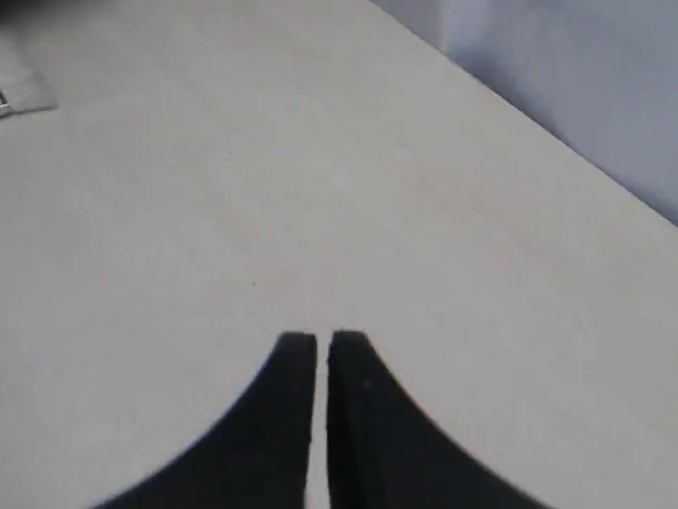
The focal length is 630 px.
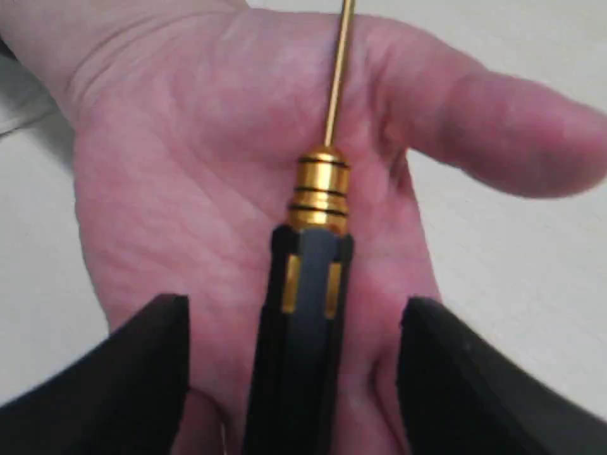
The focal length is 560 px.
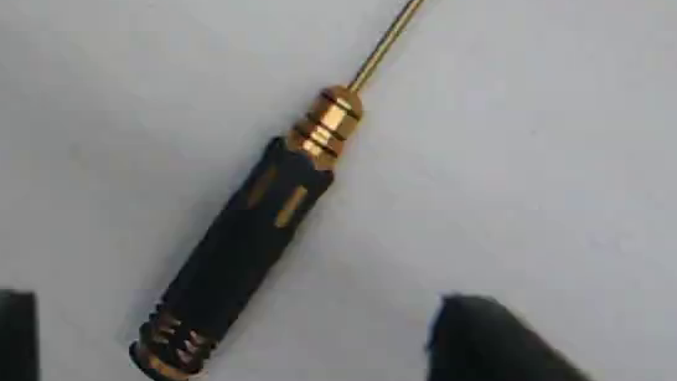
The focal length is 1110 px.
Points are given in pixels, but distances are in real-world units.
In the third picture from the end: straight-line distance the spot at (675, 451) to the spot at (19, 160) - 47 centimeters
